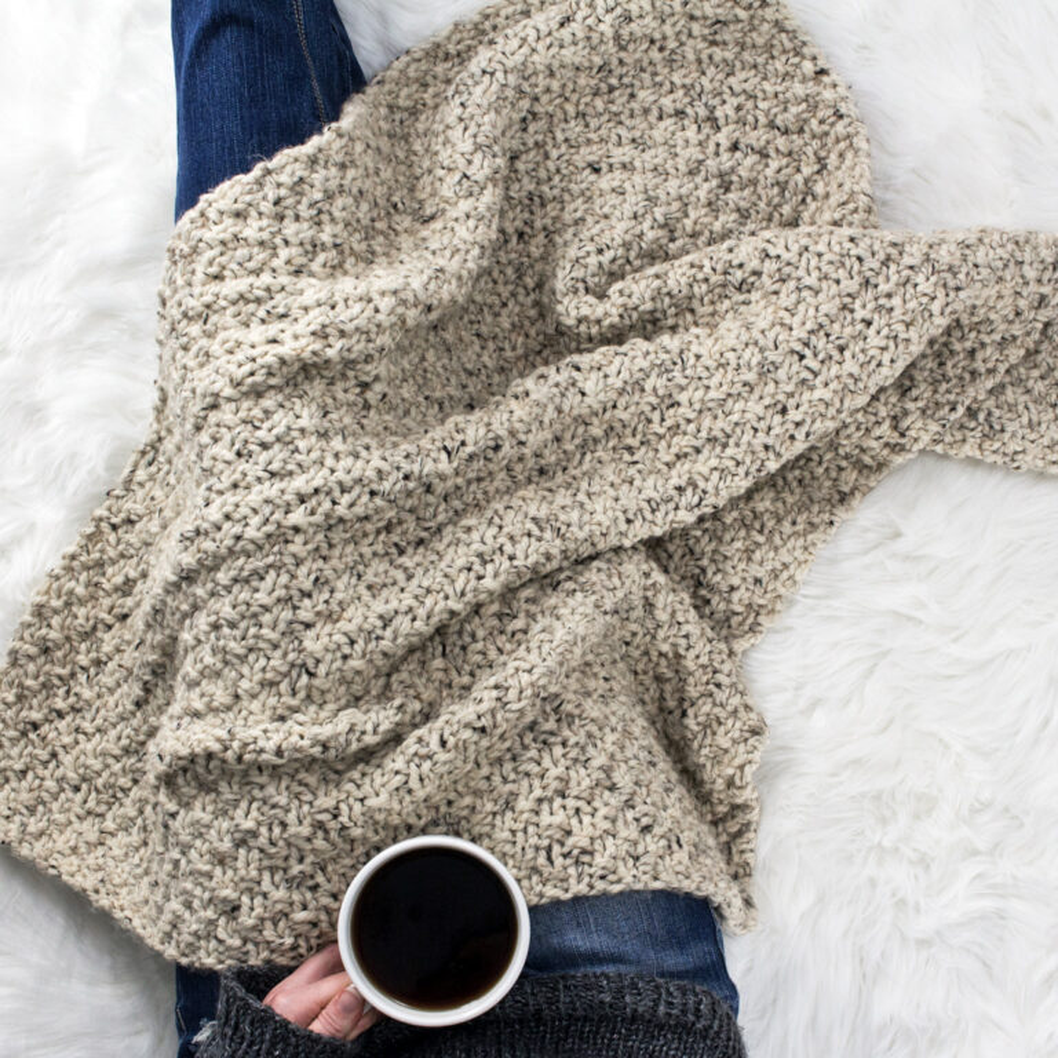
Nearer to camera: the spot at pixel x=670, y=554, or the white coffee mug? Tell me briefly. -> The white coffee mug sits closer.
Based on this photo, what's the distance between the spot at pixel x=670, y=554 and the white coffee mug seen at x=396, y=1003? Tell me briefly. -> It's about 31.1 centimetres.
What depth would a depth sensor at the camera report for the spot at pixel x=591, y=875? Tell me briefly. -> Looks like 82.0 centimetres.
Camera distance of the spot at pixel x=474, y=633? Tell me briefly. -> Roughly 85.5 centimetres.
